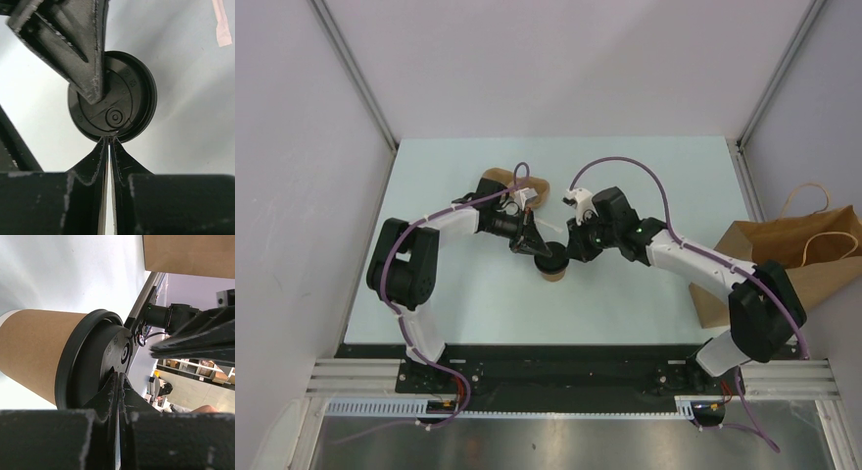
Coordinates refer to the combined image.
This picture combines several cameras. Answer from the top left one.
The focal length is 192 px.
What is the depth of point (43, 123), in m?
0.32
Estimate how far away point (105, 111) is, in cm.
16.9
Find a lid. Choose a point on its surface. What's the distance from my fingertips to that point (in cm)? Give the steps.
Where the fingertips would meet: pixel (108, 140), depth ≈ 14.9 cm
Lid: pixel (120, 105), depth ≈ 16.4 cm
Ahead = object depth − fingertip depth = 16.4 − 14.9 = 1.5 cm
Right of the fingertips ≈ 1.0 cm
Down from the fingertips ≈ -2.8 cm
Total distance = √(ahead² + right² + down²) = √(1.5² + 1.0² + (-2.8)²) = 3.3 cm
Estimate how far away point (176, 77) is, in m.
0.24
